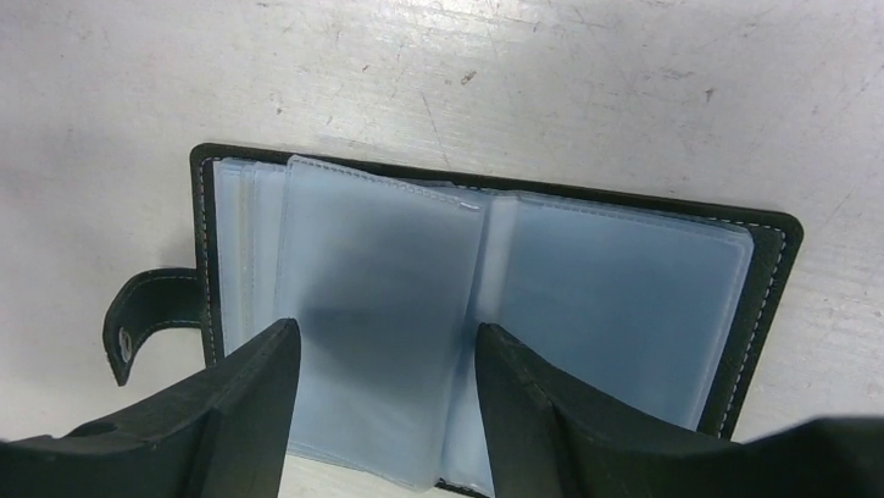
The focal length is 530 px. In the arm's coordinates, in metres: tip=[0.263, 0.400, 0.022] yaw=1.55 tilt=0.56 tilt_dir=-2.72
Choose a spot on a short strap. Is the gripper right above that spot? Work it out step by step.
Short strap: pixel (157, 303)
Going straight down, the gripper lands at: (386, 329)
Offset right in the image ≈ -0.072 m
Offset up in the image ≈ 0.002 m
Image right, in the arm's axes = (cos(yaw), sin(yaw)) = (cos(1.55), sin(1.55)) = (0.021, 1.000)
Image up, in the arm's axes = (-sin(yaw), cos(yaw)) = (-1.000, 0.021)
Move = offset right × image right + offset up × image up = -0.072 × (0.021, 1.000) + 0.002 × (-1.000, 0.021) = (-0.004, -0.072) m
Goal = tip + move = (0.263, 0.400) + (-0.004, -0.072) = (0.259, 0.328) m
Distance to move = √((-0.004)² + (-0.072)²) = 0.072 m
Lined up (within 0.02 m)? 0.072 ≥ 0.02, so no
